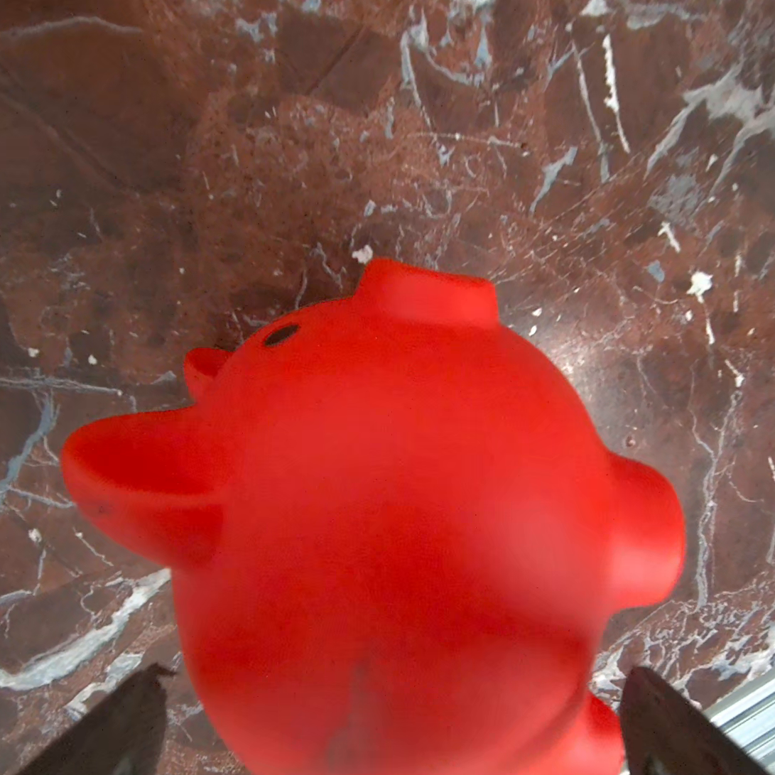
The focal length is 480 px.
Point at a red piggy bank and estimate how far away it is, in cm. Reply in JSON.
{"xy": [390, 510], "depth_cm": 7.5}
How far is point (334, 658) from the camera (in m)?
0.078
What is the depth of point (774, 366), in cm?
19.9
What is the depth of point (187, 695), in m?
0.191
